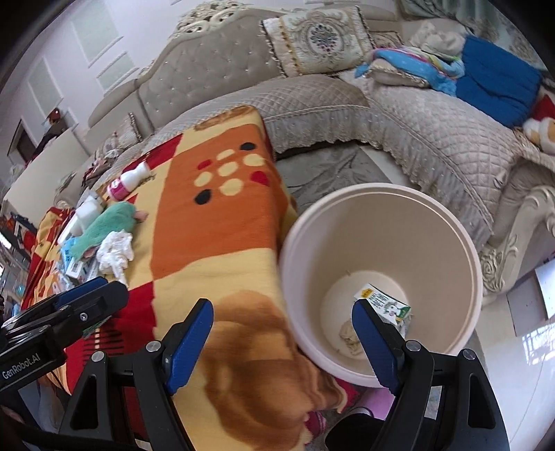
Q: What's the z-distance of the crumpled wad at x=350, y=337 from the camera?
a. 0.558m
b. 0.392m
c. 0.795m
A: b. 0.392m
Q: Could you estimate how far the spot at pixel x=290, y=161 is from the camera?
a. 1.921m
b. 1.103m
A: b. 1.103m
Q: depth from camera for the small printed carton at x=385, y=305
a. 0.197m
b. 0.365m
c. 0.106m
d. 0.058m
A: b. 0.365m
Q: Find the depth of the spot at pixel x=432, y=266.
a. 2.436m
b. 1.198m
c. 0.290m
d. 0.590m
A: c. 0.290m
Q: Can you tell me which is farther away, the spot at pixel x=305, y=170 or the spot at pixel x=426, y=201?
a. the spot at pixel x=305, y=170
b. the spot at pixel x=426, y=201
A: a. the spot at pixel x=305, y=170
